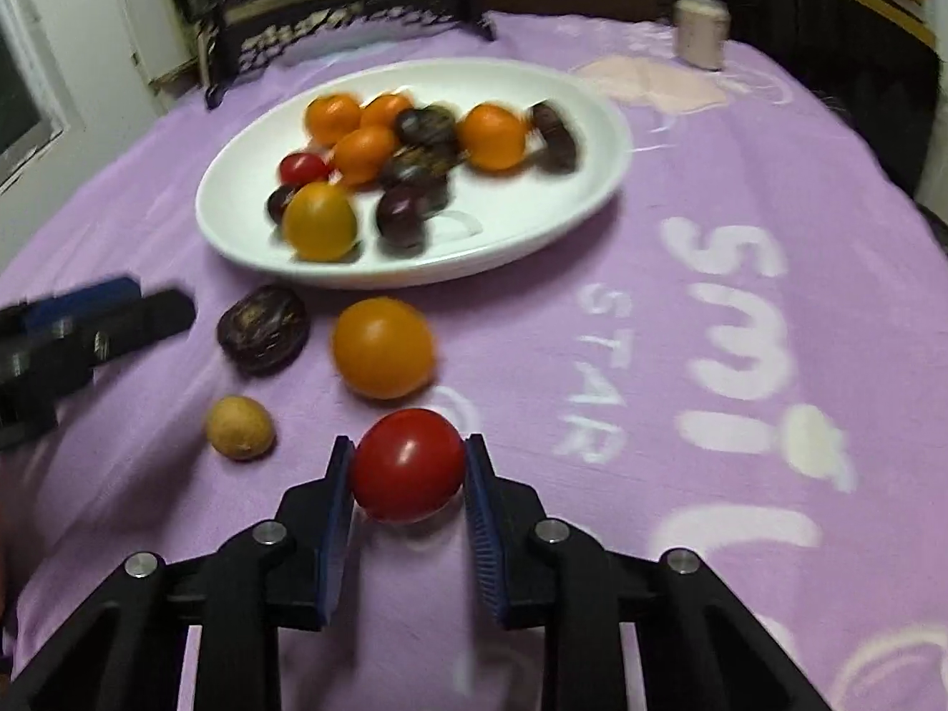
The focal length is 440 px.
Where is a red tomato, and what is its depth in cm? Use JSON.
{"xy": [408, 466], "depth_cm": 10.4}
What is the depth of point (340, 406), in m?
0.166
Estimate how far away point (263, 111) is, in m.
0.393
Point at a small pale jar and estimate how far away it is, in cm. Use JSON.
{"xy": [699, 32], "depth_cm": 33.1}
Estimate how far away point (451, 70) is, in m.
0.306
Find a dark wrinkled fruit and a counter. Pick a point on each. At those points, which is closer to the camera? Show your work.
Dark wrinkled fruit: pixel (263, 329), depth ≈ 17.2 cm
Counter: pixel (776, 192), depth ≈ 20.3 cm
Comparison: 17.2 < 20.3
Closer: dark wrinkled fruit
